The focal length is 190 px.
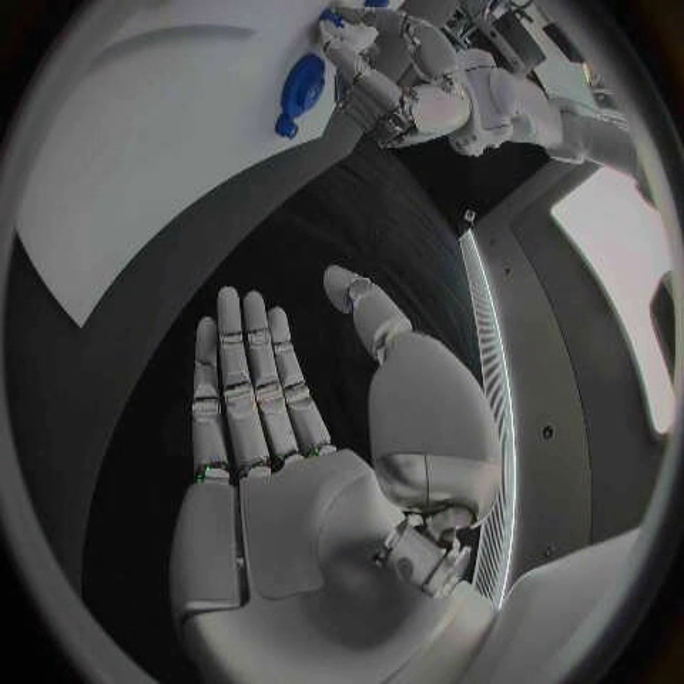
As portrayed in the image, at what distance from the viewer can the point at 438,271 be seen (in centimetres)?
138.0

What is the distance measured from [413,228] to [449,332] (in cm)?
75.3

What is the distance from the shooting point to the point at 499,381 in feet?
3.65

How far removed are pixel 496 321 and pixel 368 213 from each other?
1347mm

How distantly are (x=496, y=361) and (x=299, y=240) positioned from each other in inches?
62.17

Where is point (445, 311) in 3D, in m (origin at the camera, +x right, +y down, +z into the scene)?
(0.780, -0.164, 1.229)

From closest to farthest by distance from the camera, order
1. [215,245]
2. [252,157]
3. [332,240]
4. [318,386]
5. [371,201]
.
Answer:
1. [252,157]
2. [215,245]
3. [318,386]
4. [332,240]
5. [371,201]

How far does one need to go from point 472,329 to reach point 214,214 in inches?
73.04

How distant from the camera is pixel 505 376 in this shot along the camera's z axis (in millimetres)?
1082

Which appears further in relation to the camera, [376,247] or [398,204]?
[398,204]

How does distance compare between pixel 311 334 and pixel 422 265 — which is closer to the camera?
pixel 311 334

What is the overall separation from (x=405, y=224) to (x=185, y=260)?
1.53 m

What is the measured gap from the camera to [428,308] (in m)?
1.10

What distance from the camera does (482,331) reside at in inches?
57.37

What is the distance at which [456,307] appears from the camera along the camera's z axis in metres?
1.37

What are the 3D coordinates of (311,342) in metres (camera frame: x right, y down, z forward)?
(-0.082, 0.007, 0.616)

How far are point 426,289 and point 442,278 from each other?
0.37 meters

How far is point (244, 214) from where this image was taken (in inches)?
9.19

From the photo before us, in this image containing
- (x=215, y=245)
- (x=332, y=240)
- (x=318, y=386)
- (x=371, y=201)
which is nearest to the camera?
(x=215, y=245)

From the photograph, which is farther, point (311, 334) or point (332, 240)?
point (332, 240)

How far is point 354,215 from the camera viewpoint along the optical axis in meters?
1.00

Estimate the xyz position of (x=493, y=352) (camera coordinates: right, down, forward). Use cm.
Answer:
(130.2, 8.5, 125.8)

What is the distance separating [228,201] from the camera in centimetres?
17.6
